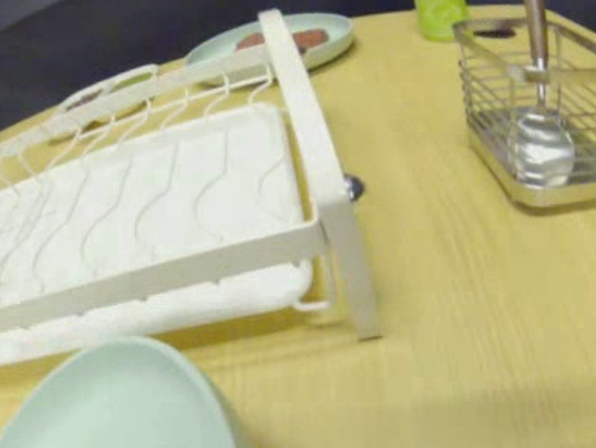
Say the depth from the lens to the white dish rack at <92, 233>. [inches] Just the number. 13.8
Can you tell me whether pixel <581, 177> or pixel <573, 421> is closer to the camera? pixel <573, 421>
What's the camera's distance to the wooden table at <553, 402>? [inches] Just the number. 7.2
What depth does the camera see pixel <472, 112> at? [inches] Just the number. 12.6
